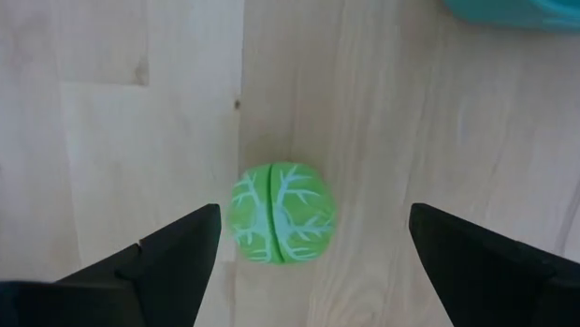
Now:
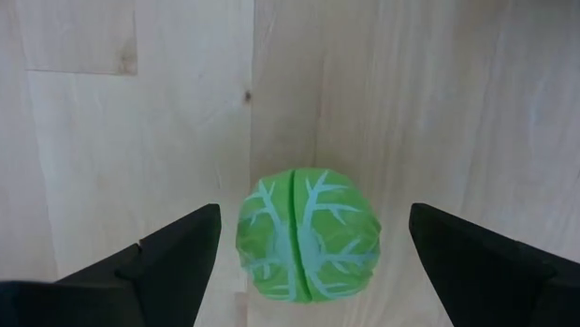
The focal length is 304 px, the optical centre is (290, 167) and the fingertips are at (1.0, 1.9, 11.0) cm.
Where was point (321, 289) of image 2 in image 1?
[290, 253]
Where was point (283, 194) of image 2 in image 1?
[263, 182]
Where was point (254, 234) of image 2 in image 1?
[240, 211]
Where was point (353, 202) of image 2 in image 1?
[314, 189]
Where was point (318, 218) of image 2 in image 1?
[287, 200]
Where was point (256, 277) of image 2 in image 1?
[241, 244]
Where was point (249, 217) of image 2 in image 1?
[236, 199]
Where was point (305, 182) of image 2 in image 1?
[279, 173]
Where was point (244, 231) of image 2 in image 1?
[233, 209]
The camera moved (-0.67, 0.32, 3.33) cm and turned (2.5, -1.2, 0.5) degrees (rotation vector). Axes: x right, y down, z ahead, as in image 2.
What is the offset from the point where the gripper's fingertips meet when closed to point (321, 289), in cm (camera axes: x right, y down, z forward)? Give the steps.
Same point in image 1: (290, 253)
Lens distortion: small
Corrected for the turn = (290, 253) rotated by (-2.5, 1.2, -0.5) degrees = (297, 268)
Disparity in x = 297 − 321 = -24 px
Pixels from centre = 297 − 290 = 7 px
Depth = (focal length × move right − pixels from centre × move ahead) / disparity = (304 × (-0.67) − 7 × 3.33) / (-24) = (-203.68 − 23.31) / (-24) = -226.99 / (-24) = 9.5 cm
Right of the camera = (x − centre x) × depth / focal length = (321 − 290) × 9.5 / 304 = 1.0 cm
Down from the camera = (y − centre y) × depth / focal length = (289 − 167) × 9.5 / 304 = 3.8 cm
From the fingertips = (right, down, depth) − fingertips = (1.0, 3.8, 9.5) − (1.0, 1.9, 11.0) = (0.0, 1.9, -1.5) cm
Between the fingers? maybe
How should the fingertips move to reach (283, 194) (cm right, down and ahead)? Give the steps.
Same point in image 1: (263, 182)
Lens distortion: small
Corrected for the turn = (263, 182) rotated by (-2.5, 1.2, -0.5) degrees = (270, 196)
Disparity in x = 270 − 283 = -13 px
Pixels from centre = 270 − 290 = -20 px
Depth = (focal length × move right − pixels from centre × move ahead) / disparity = (304 × (-0.67) − (-20) × 3.33) / (-13) = (-203.68 − (-66.6)) / (-13) = -137.08 / (-13) = 10.5 cm
Right of the camera = (x − centre x) × depth / focal length = (283 − 290) × 10.5 / 304 = -0.2 cm
Down from the camera = (y − centre y) × depth / focal length = (194 − 167) × 10.5 / 304 = 0.9 cm
From the fingertips = (right, down, depth) − fingertips = (-0.2, 0.9, 10.5) − (1.0, 1.9, 11.0) = (-1.2, -1.0, -0.5) cm
Between the fingers? maybe
